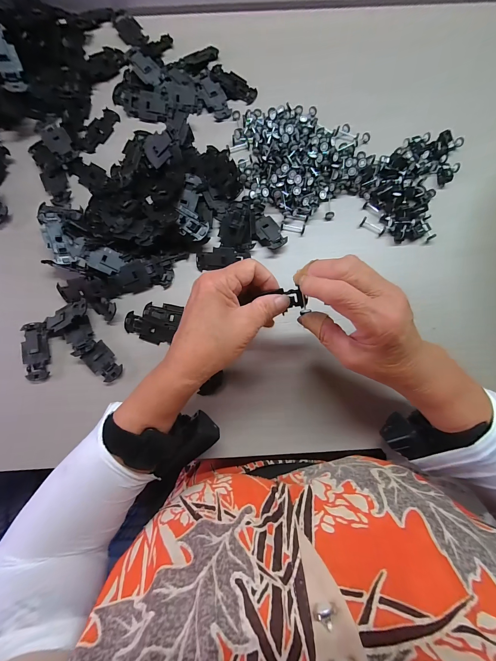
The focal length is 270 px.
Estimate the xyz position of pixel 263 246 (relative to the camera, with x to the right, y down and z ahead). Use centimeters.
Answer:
(1.9, -10.4, 33.5)

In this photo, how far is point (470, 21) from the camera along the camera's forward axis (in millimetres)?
336

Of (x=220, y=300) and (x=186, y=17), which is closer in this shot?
(x=220, y=300)

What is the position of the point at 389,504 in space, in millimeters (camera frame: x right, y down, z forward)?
(105, 129, 200)

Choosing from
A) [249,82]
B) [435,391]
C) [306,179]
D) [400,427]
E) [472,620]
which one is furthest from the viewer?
[249,82]

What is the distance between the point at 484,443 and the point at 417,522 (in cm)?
9.6

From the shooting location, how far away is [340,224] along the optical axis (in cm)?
34.3

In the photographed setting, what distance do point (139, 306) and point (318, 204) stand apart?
25.3 centimetres

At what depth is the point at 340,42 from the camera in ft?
1.266

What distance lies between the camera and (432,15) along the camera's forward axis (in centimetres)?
34.9

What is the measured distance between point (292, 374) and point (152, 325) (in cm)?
17.5

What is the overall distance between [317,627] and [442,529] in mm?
109

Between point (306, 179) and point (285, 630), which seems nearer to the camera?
point (285, 630)

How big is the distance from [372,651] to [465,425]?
0.572 feet

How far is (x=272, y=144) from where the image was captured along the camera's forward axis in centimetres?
32.3

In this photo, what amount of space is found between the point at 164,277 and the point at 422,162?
35.0cm

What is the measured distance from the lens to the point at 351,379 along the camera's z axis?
12.15 inches

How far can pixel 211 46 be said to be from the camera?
14.73 inches

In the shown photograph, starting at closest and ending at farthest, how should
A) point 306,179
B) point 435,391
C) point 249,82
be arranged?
point 435,391 → point 306,179 → point 249,82

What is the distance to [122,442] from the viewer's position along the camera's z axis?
0.218 m

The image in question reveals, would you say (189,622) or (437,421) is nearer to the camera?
(189,622)

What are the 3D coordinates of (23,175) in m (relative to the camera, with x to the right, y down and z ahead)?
(-0.286, -0.197, 0.345)

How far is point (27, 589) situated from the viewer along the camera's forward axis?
0.612 ft
